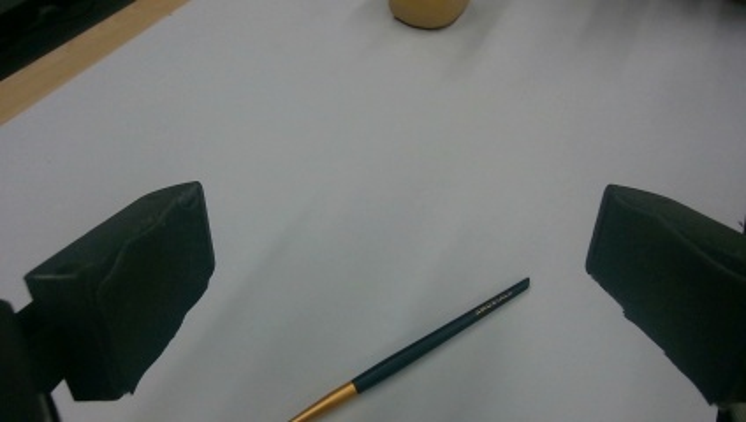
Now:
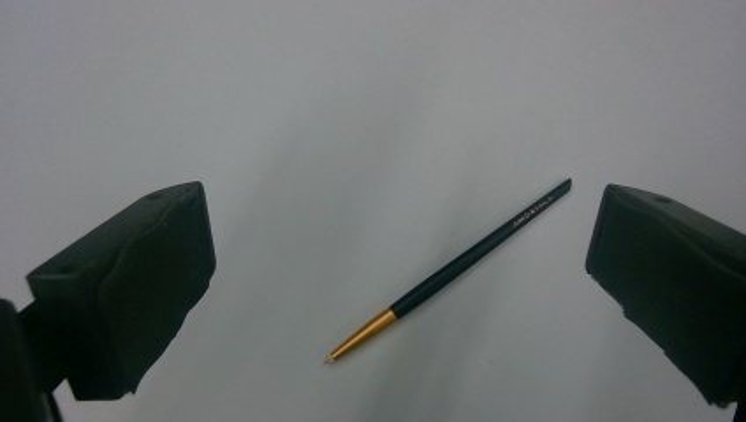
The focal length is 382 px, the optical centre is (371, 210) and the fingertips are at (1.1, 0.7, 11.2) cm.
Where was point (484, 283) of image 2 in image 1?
[447, 367]
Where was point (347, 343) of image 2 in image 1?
[305, 413]
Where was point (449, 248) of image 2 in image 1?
[415, 329]
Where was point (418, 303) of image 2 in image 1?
[381, 378]
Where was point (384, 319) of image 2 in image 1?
[344, 392]
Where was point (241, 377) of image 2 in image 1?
out of view
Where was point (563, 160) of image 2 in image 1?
[523, 260]
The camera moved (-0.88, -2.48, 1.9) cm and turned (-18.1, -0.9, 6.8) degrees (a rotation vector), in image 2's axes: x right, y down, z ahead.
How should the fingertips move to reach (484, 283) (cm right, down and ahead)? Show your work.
Same point in image 1: (447, 367)
Lens distortion: small
Corrected for the turn = (447, 367) rotated by (18.1, 0.9, -6.8) degrees = (458, 229)
Disparity in y = 229 - 283 = -54 px
Pixels from centre = 229 - 210 = 19 px
Depth = (focal length * move down - pixels from centre * move ahead) / disparity = (382 * (-2.48) - 19 * 1.9) / (-54) = (-947.36 - 36.1) / (-54) = -983.46 / (-54) = 18.2 cm
Right of the camera = (x - centre x) * depth / focal length = (484 - 371) * 18.2 / 382 = 5.4 cm
Down from the camera = (y - centre y) * depth / focal length = (283 - 210) * 18.2 / 382 = 3.5 cm
From the fingertips = (right, down, depth) - fingertips = (5.4, 3.5, 18.2) - (1.1, 0.7, 11.2) = (4.3, 2.8, 7.0) cm
Would the fingertips close on that exact spot? no
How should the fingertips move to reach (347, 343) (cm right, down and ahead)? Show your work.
Same point in image 1: (305, 413)
Lens distortion: small
Corrected for the turn = (305, 413) rotated by (18.1, 0.9, -6.8) degrees = (333, 282)
Disparity in y = 282 - 343 = -61 px
Pixels from centre = 282 - 210 = 72 px
Depth = (focal length * move down - pixels from centre * move ahead) / disparity = (382 * (-2.48) - 72 * 1.9) / (-61) = (-947.36 - 136.8) / (-61) = -1084.16 / (-61) = 17.8 cm
Right of the camera = (x - centre x) * depth / focal length = (347 - 371) * 17.8 / 382 = -1.1 cm
Down from the camera = (y - centre y) * depth / focal length = (343 - 210) * 17.8 / 382 = 6.2 cm
From the fingertips = (right, down, depth) - fingertips = (-1.1, 6.2, 17.8) - (1.1, 0.7, 11.2) = (-2.2, 5.5, 6.6) cm
Would the fingertips close on that exact spot? no
